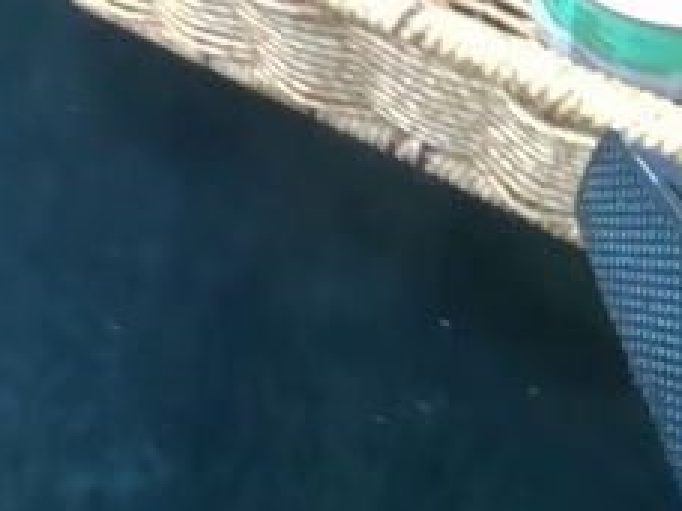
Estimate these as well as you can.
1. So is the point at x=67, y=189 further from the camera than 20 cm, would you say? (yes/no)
yes
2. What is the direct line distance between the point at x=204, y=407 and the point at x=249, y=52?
8.7 cm
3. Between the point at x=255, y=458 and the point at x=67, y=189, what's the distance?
8.8 cm
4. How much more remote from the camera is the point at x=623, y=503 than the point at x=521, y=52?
3.9 cm
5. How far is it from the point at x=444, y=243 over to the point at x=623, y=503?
6.7 cm
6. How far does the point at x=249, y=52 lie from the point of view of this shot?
23.9 cm
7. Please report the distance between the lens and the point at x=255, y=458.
22.4 cm
